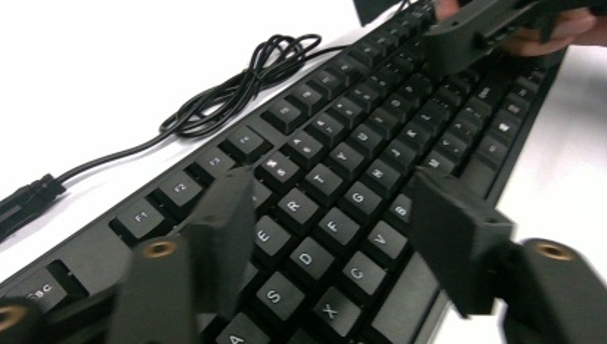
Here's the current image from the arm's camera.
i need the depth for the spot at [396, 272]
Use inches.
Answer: 5.3
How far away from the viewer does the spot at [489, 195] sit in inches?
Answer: 6.5
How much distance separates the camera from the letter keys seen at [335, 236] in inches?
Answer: 5.3
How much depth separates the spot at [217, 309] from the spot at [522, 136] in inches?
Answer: 5.1
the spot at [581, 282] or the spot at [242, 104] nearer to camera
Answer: spot at [581, 282]
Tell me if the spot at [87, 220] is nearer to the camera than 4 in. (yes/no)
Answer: No
